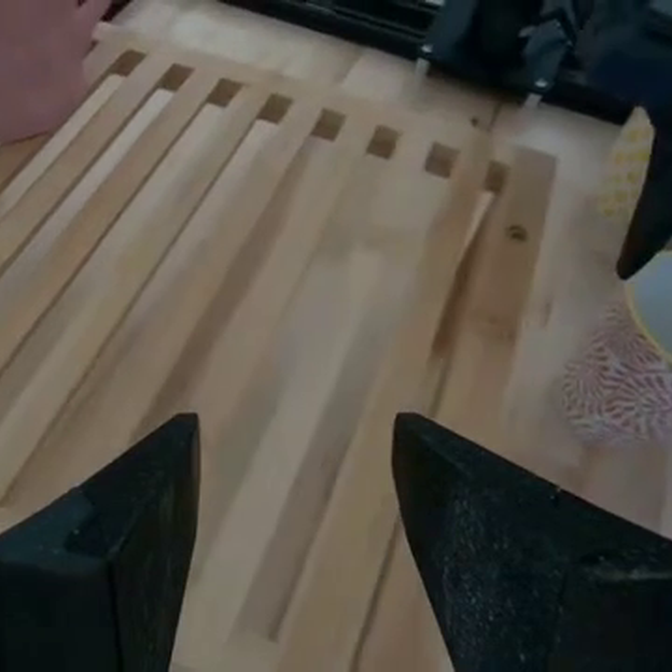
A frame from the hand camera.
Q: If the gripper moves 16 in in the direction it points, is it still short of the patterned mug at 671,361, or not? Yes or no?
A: no
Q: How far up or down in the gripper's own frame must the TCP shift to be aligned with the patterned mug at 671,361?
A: Move 2.2 in down.
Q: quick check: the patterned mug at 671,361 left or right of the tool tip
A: I'm going with right.
